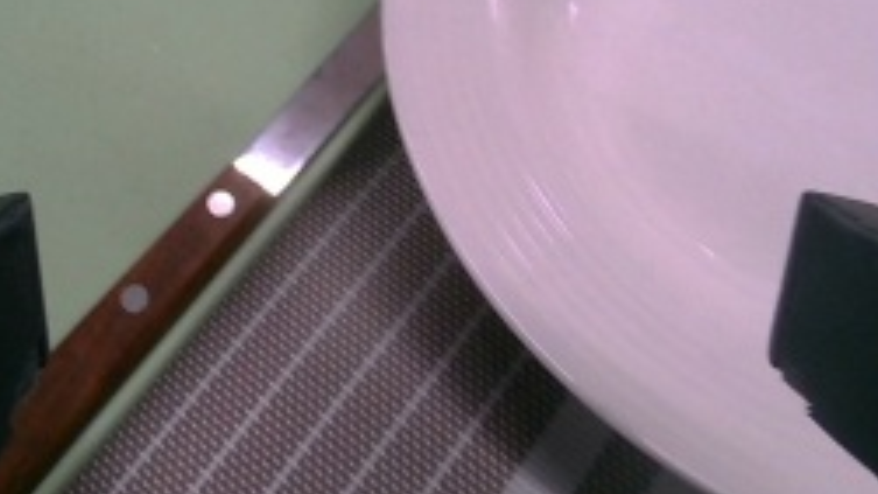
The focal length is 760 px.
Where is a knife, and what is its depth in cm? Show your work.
Position in the image: (92, 362)
Endpoints: (132, 268), (183, 311)
Size in pixels = √((183 − 132)² + (311 − 268)²) = 67 px
True size ≈ 1.5 cm
Depth = focal length × true size ÷ size in pixels = 760 × 1.5 ÷ 67 = 17.0 cm
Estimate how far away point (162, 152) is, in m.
0.189
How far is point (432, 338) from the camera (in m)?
0.169
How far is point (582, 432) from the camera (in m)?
0.161
